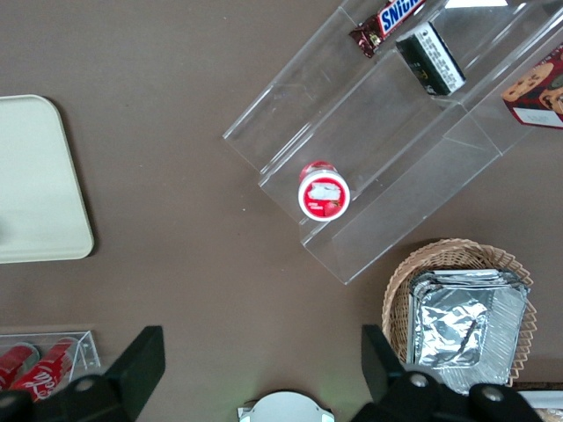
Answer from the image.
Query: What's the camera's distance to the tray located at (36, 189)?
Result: 0.546 m
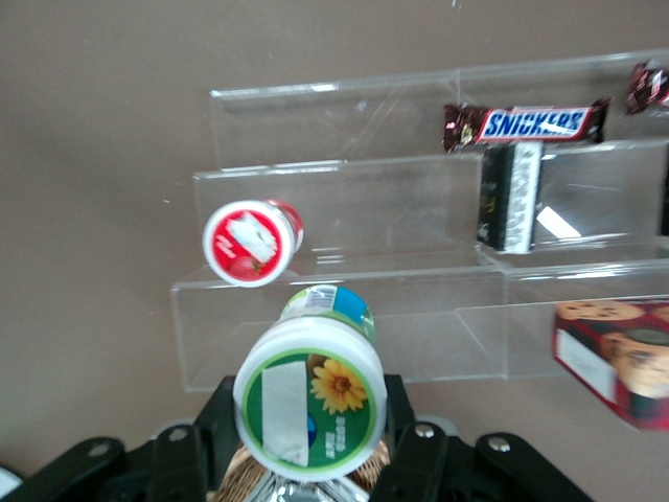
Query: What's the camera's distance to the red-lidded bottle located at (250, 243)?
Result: 0.251 m
